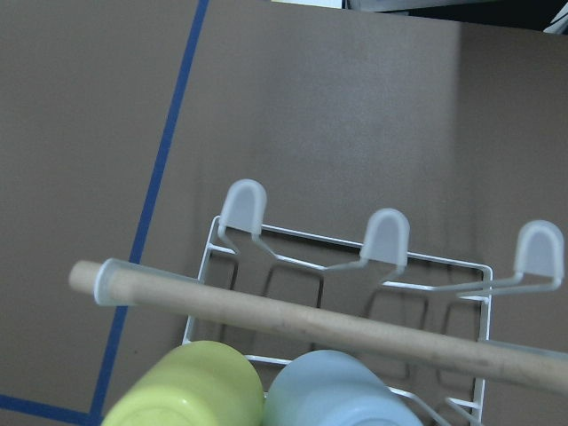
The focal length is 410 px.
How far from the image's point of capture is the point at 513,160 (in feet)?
1.17

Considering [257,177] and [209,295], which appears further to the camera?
[257,177]

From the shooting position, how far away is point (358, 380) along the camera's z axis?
0.20m

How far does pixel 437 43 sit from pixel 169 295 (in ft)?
1.13

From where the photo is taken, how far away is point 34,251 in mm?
359

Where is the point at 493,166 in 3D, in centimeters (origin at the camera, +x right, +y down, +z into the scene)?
(18.1, -3.9, 35.5)

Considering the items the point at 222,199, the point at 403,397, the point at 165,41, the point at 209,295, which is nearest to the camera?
the point at 209,295

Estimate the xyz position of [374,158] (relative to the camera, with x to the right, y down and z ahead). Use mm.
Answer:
(79, -47, 362)

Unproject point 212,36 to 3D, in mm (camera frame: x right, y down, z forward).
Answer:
(-71, -171, 400)

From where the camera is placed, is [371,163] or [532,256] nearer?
[532,256]

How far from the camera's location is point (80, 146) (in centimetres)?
38.0

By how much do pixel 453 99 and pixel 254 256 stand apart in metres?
0.23

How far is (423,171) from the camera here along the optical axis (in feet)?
1.17

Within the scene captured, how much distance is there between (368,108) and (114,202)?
9.61 inches

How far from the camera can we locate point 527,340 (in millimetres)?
321

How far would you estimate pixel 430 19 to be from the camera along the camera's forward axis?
391 mm

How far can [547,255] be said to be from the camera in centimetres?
18.0

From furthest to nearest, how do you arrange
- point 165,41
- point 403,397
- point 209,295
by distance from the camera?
1. point 165,41
2. point 403,397
3. point 209,295

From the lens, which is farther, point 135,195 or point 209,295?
point 135,195

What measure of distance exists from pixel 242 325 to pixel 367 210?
0.684ft

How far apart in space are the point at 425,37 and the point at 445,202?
161 mm

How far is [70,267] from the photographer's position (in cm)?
35.4

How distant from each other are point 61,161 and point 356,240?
0.907 feet
